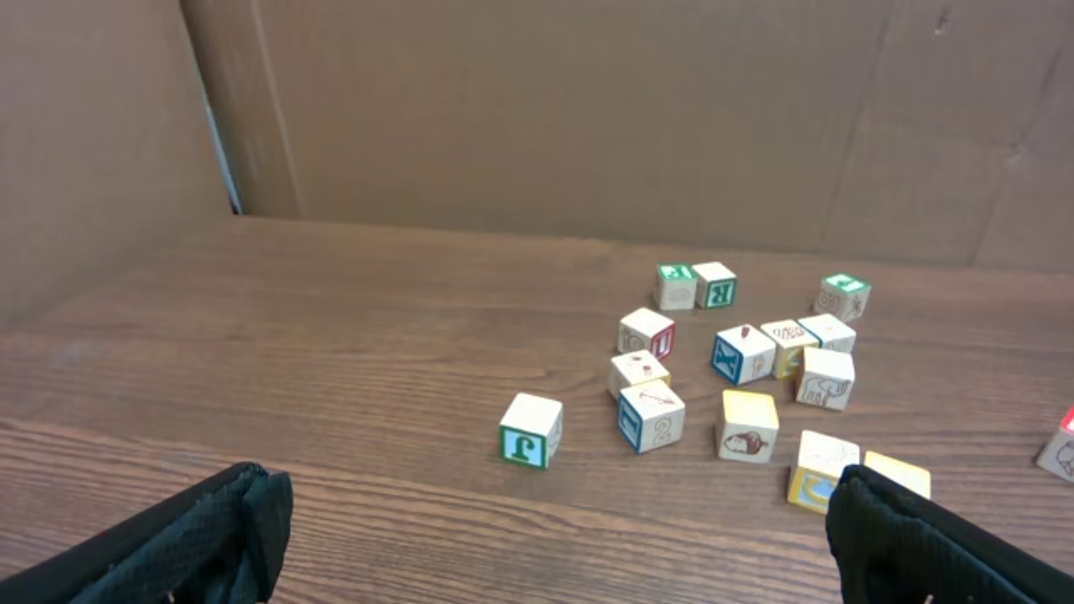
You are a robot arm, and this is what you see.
To move the pale wooden cube at x=747, y=425 to the centre of the picture, should it be slid left or right?
Answer: left
Which statement about distance from the camera is false: the pale wooden cube at x=747, y=425 is nearer or the green-faced cube at x=717, y=282 is nearer?
Answer: the green-faced cube is nearer
Subtracting the camera distance of the pale wooden cube at x=747, y=425 from that of the green-faced cube at x=717, y=282, is the result positive or negative?
Answer: positive
